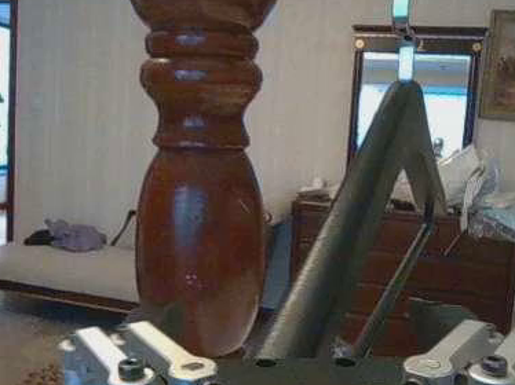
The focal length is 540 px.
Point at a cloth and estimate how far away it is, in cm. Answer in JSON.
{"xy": [72, 235], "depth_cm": 347.0}
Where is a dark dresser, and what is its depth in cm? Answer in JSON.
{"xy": [463, 270], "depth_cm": 275.2}
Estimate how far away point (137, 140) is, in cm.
365.7
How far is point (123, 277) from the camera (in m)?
3.007
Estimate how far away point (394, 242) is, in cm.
282.6
